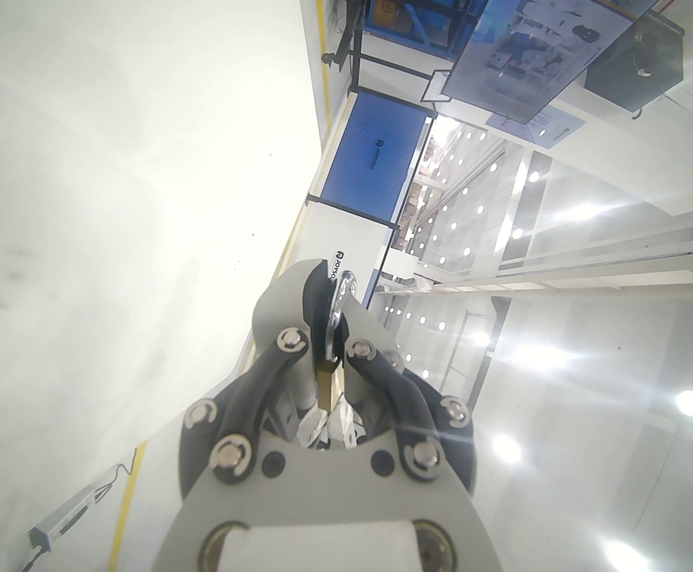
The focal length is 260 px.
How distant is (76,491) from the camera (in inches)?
9.30

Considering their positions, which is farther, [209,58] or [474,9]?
[474,9]

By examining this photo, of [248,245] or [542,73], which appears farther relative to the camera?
[542,73]

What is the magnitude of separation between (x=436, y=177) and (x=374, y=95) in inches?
144.16

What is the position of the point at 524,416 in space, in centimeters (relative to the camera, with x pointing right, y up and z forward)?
(242.6, -168.3, 320.8)

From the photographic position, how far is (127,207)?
184 mm

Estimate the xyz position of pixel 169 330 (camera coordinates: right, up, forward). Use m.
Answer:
(-0.198, -0.053, 0.301)

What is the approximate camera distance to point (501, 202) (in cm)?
457.1

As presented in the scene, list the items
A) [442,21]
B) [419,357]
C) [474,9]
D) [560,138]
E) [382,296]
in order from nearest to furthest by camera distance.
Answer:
[474,9]
[442,21]
[560,138]
[419,357]
[382,296]

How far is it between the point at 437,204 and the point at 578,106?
461.9 cm

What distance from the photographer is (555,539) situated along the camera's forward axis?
233.1 centimetres

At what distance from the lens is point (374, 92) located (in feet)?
10.281

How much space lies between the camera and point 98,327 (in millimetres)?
198

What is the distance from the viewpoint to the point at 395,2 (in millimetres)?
2055

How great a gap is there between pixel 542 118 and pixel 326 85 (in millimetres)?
2029

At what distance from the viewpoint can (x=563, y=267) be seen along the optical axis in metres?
3.224

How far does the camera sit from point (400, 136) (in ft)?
10.242

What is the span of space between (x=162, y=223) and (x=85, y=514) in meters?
1.830

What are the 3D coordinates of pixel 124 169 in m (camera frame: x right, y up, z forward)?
(-0.146, 0.080, 0.170)

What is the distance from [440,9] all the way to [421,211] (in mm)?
5063

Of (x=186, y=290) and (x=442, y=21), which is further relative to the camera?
(x=442, y=21)

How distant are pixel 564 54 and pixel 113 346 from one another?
2.617 meters

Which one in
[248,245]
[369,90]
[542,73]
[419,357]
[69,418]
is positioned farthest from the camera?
[419,357]
